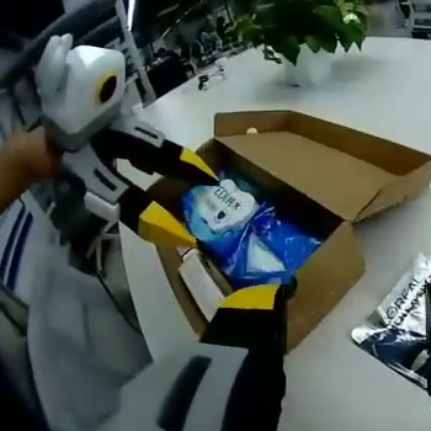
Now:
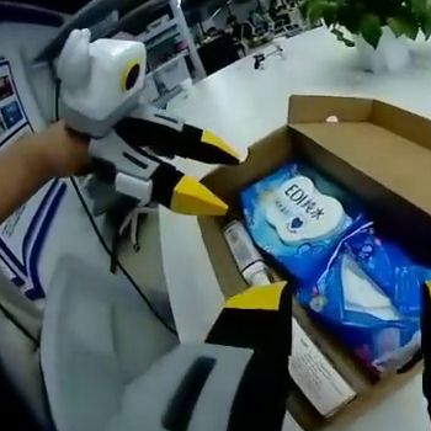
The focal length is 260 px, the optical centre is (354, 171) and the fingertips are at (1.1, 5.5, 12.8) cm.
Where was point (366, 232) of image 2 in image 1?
[269, 215]
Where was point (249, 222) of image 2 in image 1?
[188, 220]
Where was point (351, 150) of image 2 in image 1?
[261, 154]
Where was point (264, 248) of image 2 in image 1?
[198, 238]
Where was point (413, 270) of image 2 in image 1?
[299, 238]
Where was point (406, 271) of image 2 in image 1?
[293, 239]
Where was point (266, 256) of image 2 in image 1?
[199, 244]
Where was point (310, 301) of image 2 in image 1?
[226, 268]
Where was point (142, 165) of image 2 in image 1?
[111, 186]
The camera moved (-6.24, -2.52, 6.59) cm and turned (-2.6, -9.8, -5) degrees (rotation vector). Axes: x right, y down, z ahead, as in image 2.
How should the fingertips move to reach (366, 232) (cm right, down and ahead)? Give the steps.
In image 1: (269, 215)
Lens distortion: too large to triangulate
Estimated depth ≈ 23.1 cm
Right of the camera = (x - centre x) × depth / focal length = (366 - 354) × 23.1 / 260 = 1.1 cm
Down from the camera = (y - centre y) × depth / focal length = (232 - 171) × 23.1 / 260 = 5.4 cm
Offset = (right, down, depth) - fingertips = (1.1, 5.4, 23.1) - (1.1, 5.5, 12.8) = (0.0, -0.1, 10.3) cm
Between the fingers? no
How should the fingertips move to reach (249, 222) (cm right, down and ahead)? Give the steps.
In image 1: (188, 220)
Lens distortion: too large to triangulate
Estimated depth ≈ 30.2 cm
Right of the camera ≈ -13.1 cm
Down from the camera ≈ 6.3 cm
Offset = (right, down, depth) - fingertips = (-13.1, 6.3, 30.2) - (1.1, 5.5, 12.8) = (-14.2, 0.8, 17.4) cm
Between the fingers? no
